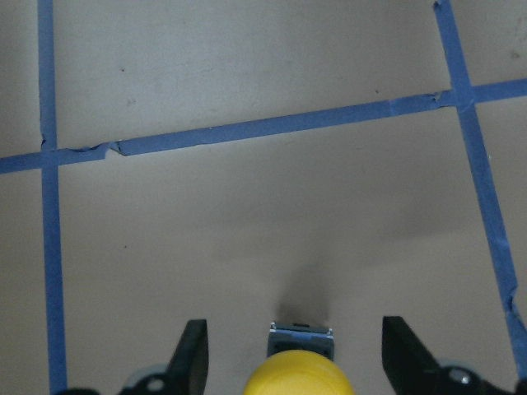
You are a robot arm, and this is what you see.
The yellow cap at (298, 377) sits 3.1 centimetres from the gripper's fingertips.
